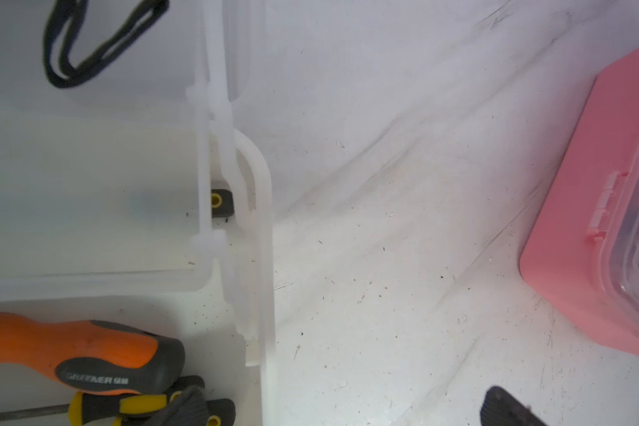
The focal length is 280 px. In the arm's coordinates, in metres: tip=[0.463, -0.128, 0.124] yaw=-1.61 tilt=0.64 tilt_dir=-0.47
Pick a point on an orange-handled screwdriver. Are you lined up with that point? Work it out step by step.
Orange-handled screwdriver: at (63, 348)
Spot straight below the gripper: (304, 338)
Gap right in the image ~ -0.116 m
Gap up in the image ~ 0.009 m (measured in the arm's xy plane; from this camera angle, the point appears below the landing spot)
Image right, in the arm's axes = (cos(yaw), sin(yaw)) = (cos(-1.61), sin(-1.61)) = (-0.039, -0.999)
Image up, in the arm's axes = (-sin(yaw), cos(yaw)) = (0.999, -0.039)
Move = gap right * image right + gap up * image up = -0.116 * (-0.039, -0.999) + 0.009 * (0.999, -0.039) = (0.014, 0.116) m
Target = tip + move = (0.463, -0.128) + (0.014, 0.116) = (0.477, -0.012) m
Length of the move = sqrt(0.014**2 + 0.116**2) = 0.117 m
Lined up (within 0.02 m)? 0.117 >= 0.02, so no
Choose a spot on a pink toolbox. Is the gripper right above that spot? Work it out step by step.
Pink toolbox: at (580, 223)
Spot straight below the gripper: (304, 338)
Gap right in the image ~ 0.207 m
Gap up in the image ~ 0.077 m
Image right, in the arm's axes = (cos(yaw), sin(yaw)) = (cos(-1.61), sin(-1.61)) = (-0.039, -0.999)
Image up, in the arm's axes = (-sin(yaw), cos(yaw)) = (0.999, -0.039)
Move = gap right * image right + gap up * image up = 0.207 * (-0.039, -0.999) + 0.077 * (0.999, -0.039) = (0.069, -0.210) m
Target = tip + move = (0.463, -0.128) + (0.069, -0.210) = (0.532, -0.338) m
Length of the move = sqrt(0.069**2 + (-0.210)**2) = 0.221 m
Lined up (within 0.02 m)? 0.221 >= 0.02, so no
